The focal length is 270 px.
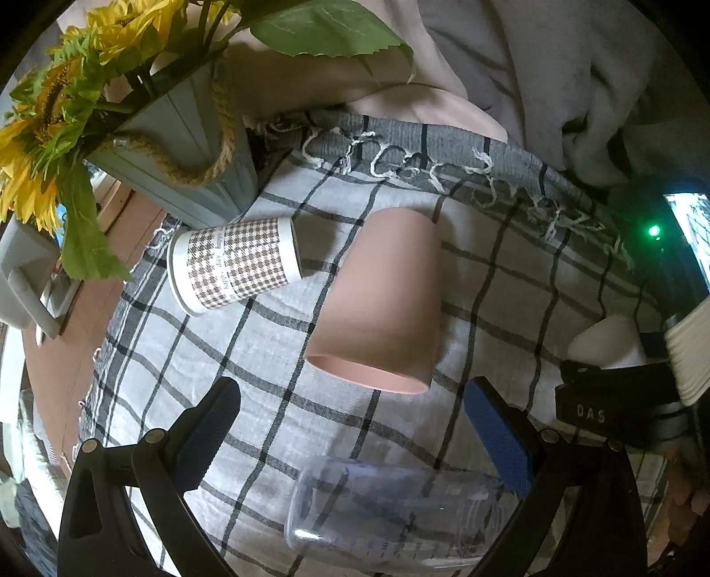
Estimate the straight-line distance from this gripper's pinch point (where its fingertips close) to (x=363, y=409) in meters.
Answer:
0.064

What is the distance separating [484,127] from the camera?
210mm

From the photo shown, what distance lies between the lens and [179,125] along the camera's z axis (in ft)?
0.425

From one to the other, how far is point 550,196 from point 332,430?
0.911 feet

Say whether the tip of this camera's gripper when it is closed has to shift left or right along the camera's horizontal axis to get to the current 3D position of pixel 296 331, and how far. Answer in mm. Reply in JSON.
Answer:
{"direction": "left", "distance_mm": 42}

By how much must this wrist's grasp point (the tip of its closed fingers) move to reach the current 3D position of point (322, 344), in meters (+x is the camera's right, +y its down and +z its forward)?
(-0.014, -0.014, 0.003)

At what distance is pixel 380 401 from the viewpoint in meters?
0.180

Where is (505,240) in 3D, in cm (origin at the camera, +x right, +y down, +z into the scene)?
(13.5, -5.4, 20.9)

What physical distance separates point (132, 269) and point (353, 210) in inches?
11.11

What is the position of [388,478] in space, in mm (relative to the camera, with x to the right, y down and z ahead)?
(25, 117, 153)

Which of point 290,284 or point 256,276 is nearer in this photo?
point 256,276

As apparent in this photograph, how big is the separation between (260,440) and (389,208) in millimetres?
190

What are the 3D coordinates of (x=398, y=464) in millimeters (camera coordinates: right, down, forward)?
(32, 111, 160)

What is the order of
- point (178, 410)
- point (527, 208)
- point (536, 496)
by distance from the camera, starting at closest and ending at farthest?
point (536, 496) < point (178, 410) < point (527, 208)

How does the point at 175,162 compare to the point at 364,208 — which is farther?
the point at 364,208

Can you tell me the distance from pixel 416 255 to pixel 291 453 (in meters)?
0.159

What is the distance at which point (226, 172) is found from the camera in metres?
0.204

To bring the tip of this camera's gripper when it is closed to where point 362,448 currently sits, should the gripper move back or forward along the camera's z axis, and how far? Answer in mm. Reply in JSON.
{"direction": "forward", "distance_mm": 38}

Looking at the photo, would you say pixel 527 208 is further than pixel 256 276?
Yes

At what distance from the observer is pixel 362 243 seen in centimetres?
16.6

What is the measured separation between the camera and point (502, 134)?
207 millimetres

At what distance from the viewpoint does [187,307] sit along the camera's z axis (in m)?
0.178

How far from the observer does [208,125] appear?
0.149 meters

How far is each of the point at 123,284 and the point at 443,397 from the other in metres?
0.373

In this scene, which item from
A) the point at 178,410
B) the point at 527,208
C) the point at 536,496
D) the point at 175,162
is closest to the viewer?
the point at 536,496

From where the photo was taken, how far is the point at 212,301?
0.185 metres

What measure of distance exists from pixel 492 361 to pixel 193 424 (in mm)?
188
